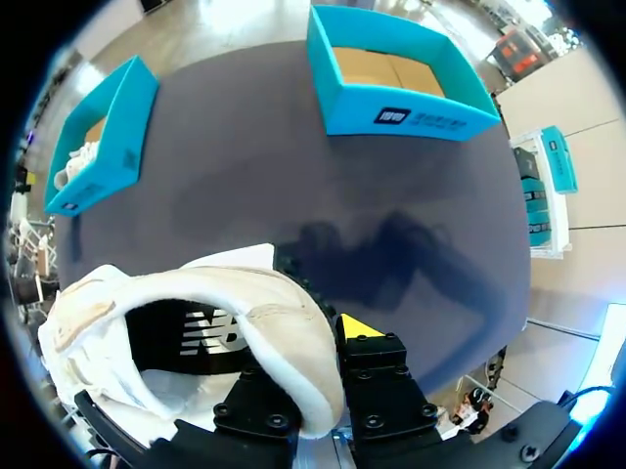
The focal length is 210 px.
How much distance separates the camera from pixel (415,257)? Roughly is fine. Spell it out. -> Thirty-seven centimetres
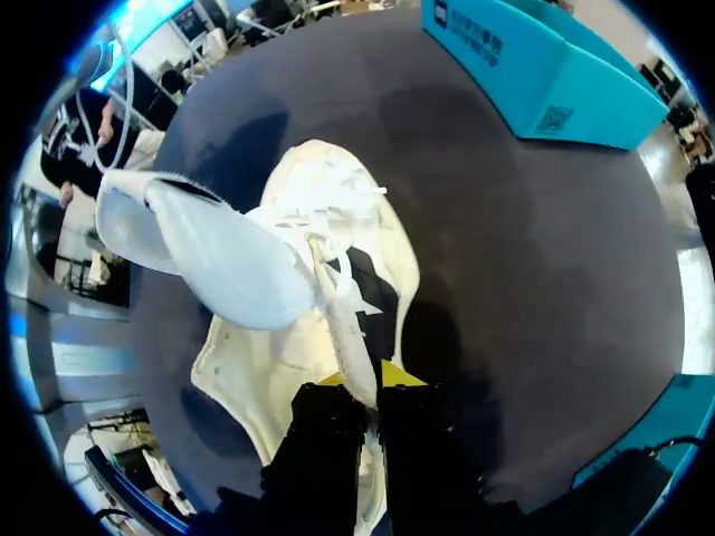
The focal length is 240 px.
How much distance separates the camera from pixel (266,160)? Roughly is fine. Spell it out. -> Twenty-four centimetres
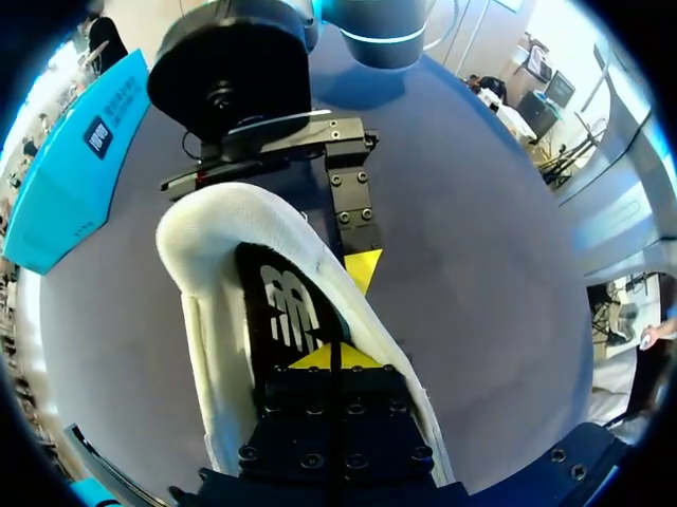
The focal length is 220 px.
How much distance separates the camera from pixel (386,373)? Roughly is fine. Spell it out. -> Eight centimetres
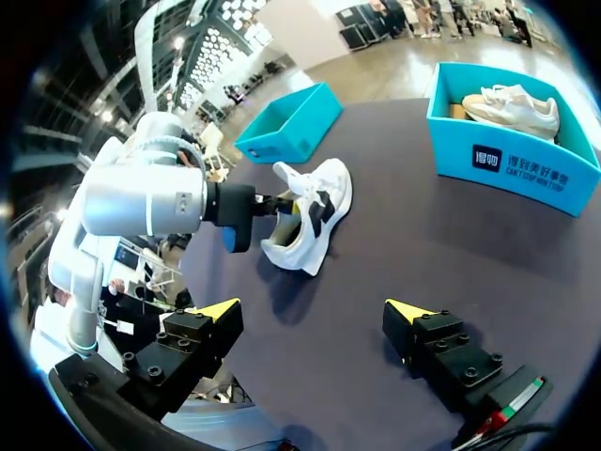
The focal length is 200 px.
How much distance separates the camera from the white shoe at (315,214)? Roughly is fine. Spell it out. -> Thirty-eight centimetres
